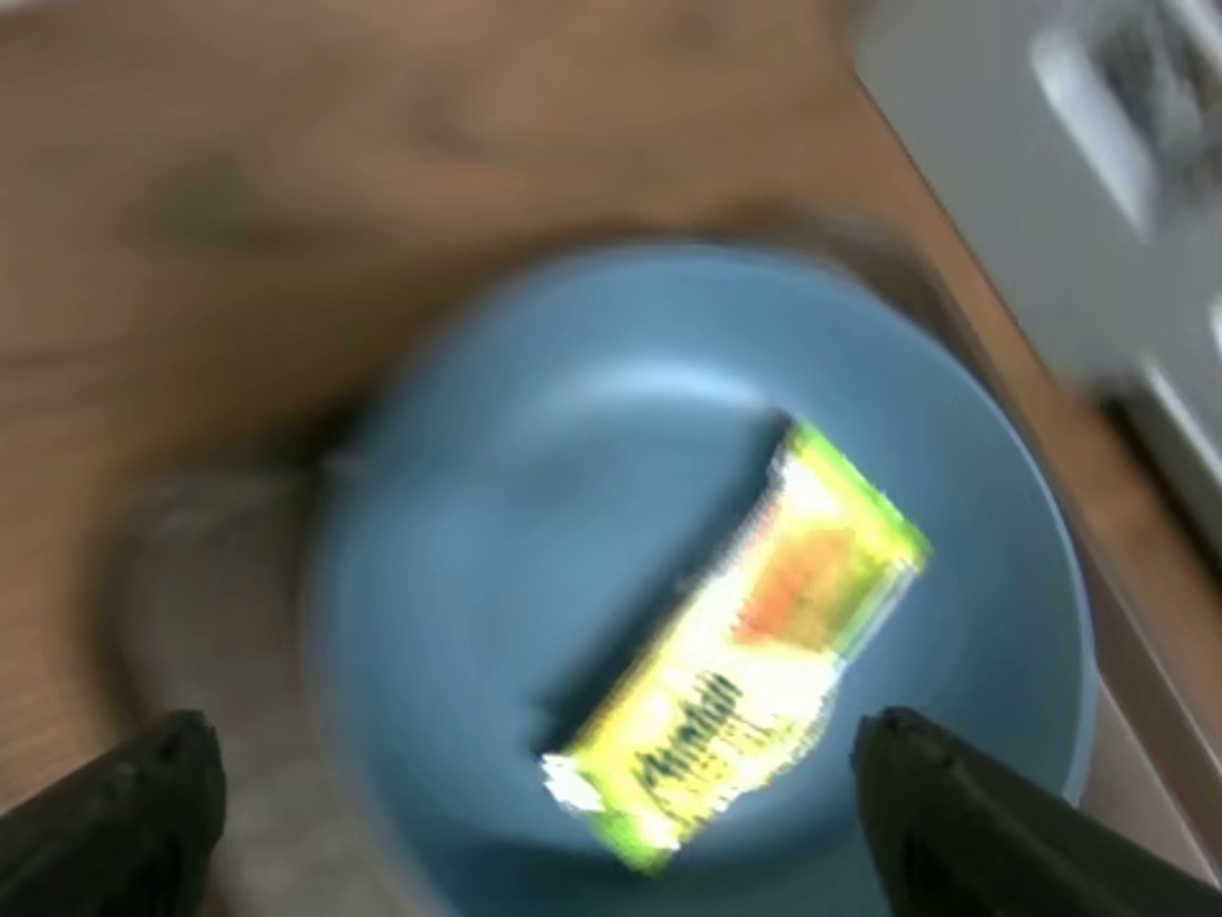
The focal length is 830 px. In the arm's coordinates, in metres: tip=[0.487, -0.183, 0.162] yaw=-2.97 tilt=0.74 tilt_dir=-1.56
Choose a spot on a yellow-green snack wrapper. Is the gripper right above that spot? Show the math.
Yellow-green snack wrapper: pixel (714, 714)
Spot straight below the gripper: (457, 717)
Gap right in the picture ≈ 0.072 m
Gap up in the picture ≈ 0.002 m
Picture right, in the arm's axes = (cos(yaw), sin(yaw)) = (cos(-2.97), sin(-2.97)) = (-0.985, -0.171)
Picture up, in the arm's axes = (-sin(yaw), cos(yaw)) = (0.171, -0.985)
Move = gap right × picture right + gap up × picture up = 0.072 × (-0.985, -0.171) + 0.002 × (0.171, -0.985) = (-0.071, -0.014) m
Target = tip + move = (0.487, -0.183) + (-0.071, -0.014) = (0.416, -0.197) m
Distance to move = √((-0.071)² + (-0.014)²) = 0.072 m
Lined up (within 0.02 m)? 0.072 ≥ 0.02, so no
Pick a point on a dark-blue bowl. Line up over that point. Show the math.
Dark-blue bowl: pixel (561, 454)
Spot straight below the gripper: (457, 717)
Gap right in the picture ≈ 0.031 m
Gap up in the picture ≈ 0.081 m
Picture right, in the arm's axes = (cos(yaw), sin(yaw)) = (cos(-2.97), sin(-2.97)) = (-0.985, -0.171)
Picture up, in the arm's axes = (-sin(yaw), cos(yaw)) = (0.171, -0.985)
Move = gap right × picture right + gap up × picture up = 0.031 × (-0.985, -0.171) + 0.081 × (0.171, -0.985) = (-0.017, -0.085) m
Target = tip + move = (0.487, -0.183) + (-0.017, -0.085) = (0.470, -0.268) m
Distance to move = √((-0.017)² + (-0.085)²) = 0.087 m
Already lined up (within 0.02 m)? 0.087 ≥ 0.02, so no
